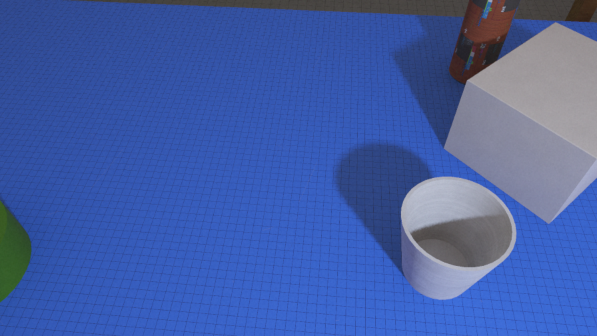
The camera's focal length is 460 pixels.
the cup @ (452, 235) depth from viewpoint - 43.2 centimetres
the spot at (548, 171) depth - 42.7 centimetres
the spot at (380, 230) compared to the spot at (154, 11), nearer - the spot at (380, 230)
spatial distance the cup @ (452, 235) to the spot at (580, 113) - 15.8 centimetres
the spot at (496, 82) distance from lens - 44.5 centimetres
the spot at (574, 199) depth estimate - 47.5 centimetres
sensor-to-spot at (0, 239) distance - 39.6 centimetres
